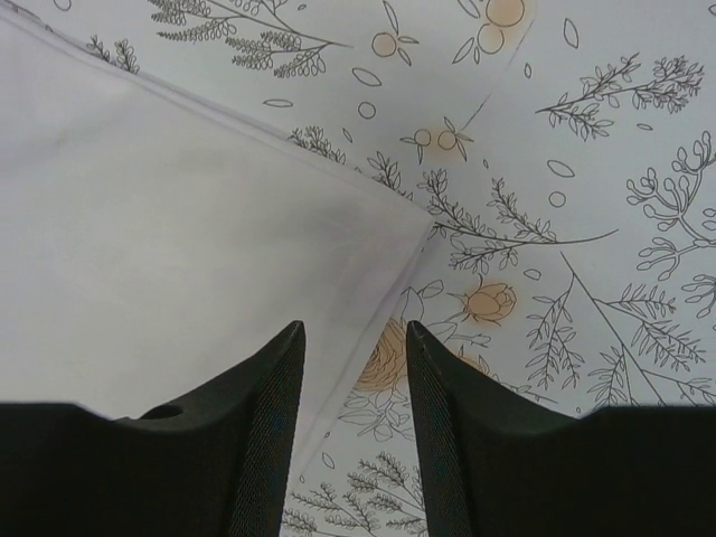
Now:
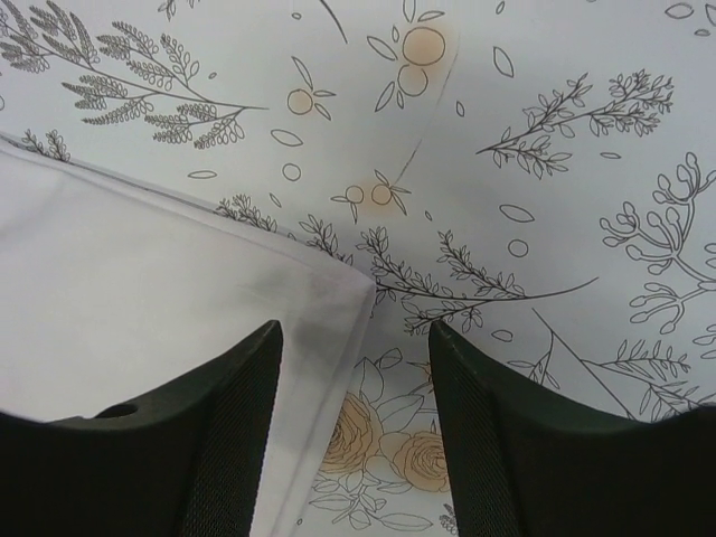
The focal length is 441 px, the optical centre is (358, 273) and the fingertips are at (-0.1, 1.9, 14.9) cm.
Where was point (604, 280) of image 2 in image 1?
[622, 232]
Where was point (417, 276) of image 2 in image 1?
[468, 217]
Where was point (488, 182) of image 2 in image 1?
[541, 139]
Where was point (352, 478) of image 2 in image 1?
[382, 395]
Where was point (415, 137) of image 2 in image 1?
[485, 91]
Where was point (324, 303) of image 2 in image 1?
[380, 234]
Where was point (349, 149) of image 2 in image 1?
[424, 95]
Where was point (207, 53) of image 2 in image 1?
out of view
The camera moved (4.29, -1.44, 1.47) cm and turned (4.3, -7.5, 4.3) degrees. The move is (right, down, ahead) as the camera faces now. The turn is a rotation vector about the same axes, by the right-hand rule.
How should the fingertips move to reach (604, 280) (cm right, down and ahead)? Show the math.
Same point in image 1: (622, 232)
Lens distortion: small
Without the rotation = (622, 232) rotated by (-4.3, 7.5, -4.3) degrees = (702, 239)
Shift in x = 702 - 604 = 98 px
Pixels from centre = 702 - 358 = 344 px
Depth = (focal length * move right - pixels from centre * move ahead) / shift = (441 * 4.29 - 344 * 1.47) / 98 = (1891.89 - 505.68) / 98 = 1386.21 / 98 = 14.1 cm
Right of the camera = (x - centre x) * depth / focal length = (604 - 358) * 14.1 / 441 = 7.9 cm
Down from the camera = (y - centre y) * depth / focal length = (280 - 273) * 14.1 / 441 = 0.2 cm
From the fingertips = (right, down, depth) - fingertips = (7.9, 0.2, 14.1) - (-0.1, 1.9, 14.9) = (8.0, -1.7, -0.8) cm
Would closing now pinch that exact spot? no
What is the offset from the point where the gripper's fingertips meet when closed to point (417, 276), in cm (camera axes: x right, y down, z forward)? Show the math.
Same point in image 1: (468, 217)
Lens distortion: small
Without the rotation = (468, 217) rotated by (-4.3, 7.5, -4.3) degrees = (527, 238)
Shift in x = 527 - 417 = 110 px
Pixels from centre = 527 - 358 = 169 px
Depth = (focal length * move right - pixels from centre * move ahead) / shift = (441 * 4.29 - 169 * 1.47) / 110 = (1891.89 - 248.43) / 110 = 1643.46 / 110 = 14.9 cm
Right of the camera = (x - centre x) * depth / focal length = (417 - 358) * 14.9 / 441 = 2.0 cm
Down from the camera = (y - centre y) * depth / focal length = (276 - 273) * 14.9 / 441 = 0.1 cm
From the fingertips = (right, down, depth) - fingertips = (2.0, 0.1, 14.9) - (-0.1, 1.9, 14.9) = (2.1, -1.8, 0.0) cm
Would closing now pinch that exact spot? maybe
